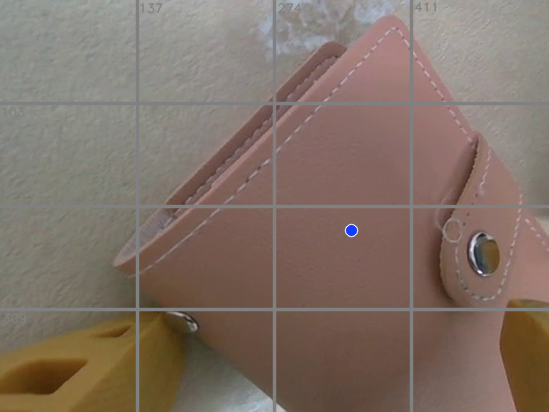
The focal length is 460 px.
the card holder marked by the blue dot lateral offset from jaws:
Right: 0.003 m
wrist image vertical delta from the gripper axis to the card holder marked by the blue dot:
Up: 0.020 m
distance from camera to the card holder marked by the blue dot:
0.089 m
